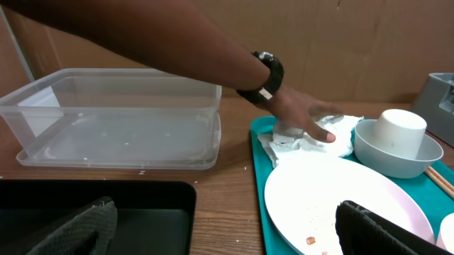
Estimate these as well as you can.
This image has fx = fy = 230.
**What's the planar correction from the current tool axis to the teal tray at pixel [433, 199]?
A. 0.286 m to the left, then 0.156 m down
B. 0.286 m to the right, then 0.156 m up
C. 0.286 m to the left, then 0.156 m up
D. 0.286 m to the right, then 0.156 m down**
D. 0.286 m to the right, then 0.156 m down

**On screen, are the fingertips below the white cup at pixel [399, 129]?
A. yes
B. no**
A. yes

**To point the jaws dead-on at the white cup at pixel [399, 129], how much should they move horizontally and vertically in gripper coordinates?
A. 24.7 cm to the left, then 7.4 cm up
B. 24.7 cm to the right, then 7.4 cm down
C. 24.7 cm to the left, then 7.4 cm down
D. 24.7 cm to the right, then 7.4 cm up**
B. 24.7 cm to the right, then 7.4 cm down

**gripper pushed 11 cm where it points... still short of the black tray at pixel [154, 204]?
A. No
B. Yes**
B. Yes

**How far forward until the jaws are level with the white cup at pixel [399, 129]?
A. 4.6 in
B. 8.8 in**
B. 8.8 in

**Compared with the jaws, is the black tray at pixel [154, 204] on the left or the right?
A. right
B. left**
B. left

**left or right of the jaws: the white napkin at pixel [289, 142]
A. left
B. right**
B. right

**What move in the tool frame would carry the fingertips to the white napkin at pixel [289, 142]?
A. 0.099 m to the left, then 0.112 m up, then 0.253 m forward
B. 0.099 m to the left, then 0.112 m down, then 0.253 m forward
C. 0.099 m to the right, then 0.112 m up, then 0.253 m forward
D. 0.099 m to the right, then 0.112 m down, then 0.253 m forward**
D. 0.099 m to the right, then 0.112 m down, then 0.253 m forward

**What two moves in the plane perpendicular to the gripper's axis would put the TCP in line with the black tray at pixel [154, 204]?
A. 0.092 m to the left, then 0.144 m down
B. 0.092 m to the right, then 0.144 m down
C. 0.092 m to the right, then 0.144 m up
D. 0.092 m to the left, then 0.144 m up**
A. 0.092 m to the left, then 0.144 m down

